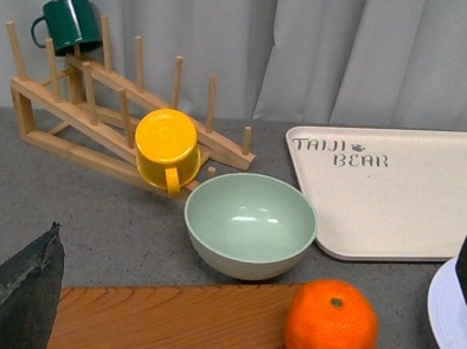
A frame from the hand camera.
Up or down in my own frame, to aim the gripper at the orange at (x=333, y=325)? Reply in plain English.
For pointing at the orange at (x=333, y=325), the required vertical shift in the gripper's own frame is down.
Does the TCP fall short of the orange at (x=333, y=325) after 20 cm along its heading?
No.
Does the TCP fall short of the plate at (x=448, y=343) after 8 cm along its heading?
Yes.
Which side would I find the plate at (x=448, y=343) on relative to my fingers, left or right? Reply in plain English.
Relative to the gripper, the plate at (x=448, y=343) is on the right.
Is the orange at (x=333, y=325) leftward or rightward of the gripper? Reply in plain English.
Relative to the gripper, the orange at (x=333, y=325) is on the right.
